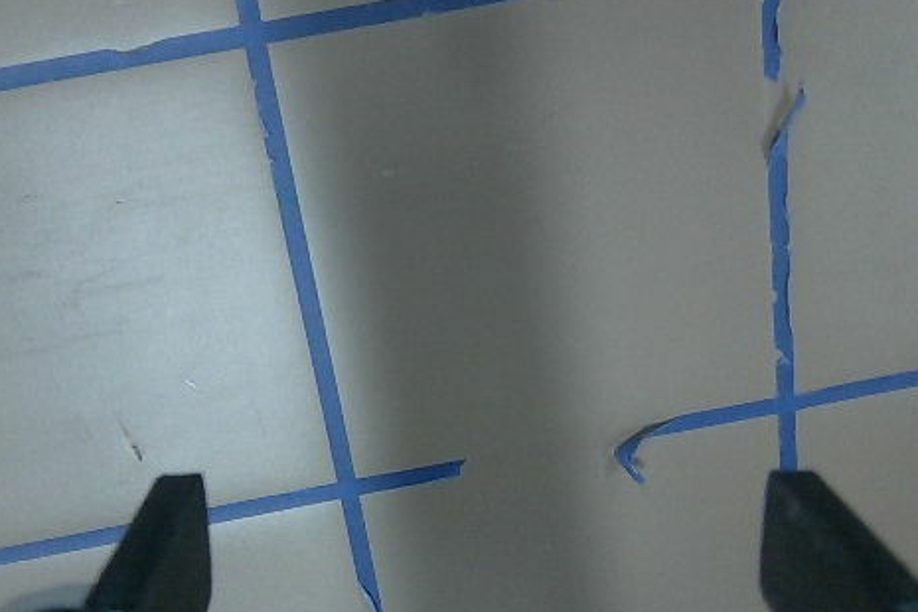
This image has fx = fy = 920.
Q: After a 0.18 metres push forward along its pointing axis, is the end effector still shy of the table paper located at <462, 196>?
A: Yes
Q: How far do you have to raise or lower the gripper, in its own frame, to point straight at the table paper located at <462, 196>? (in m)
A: Up 0.013 metres
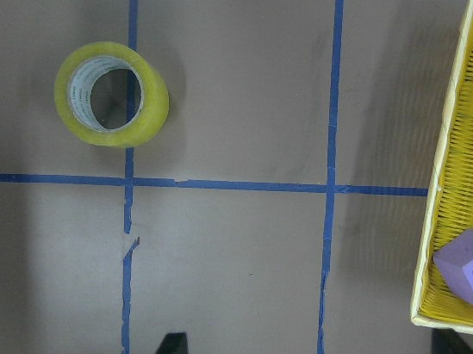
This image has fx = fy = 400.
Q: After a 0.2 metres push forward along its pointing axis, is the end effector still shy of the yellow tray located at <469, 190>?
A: Yes
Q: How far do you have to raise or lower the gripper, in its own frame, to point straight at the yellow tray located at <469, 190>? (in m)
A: Up 0.030 metres
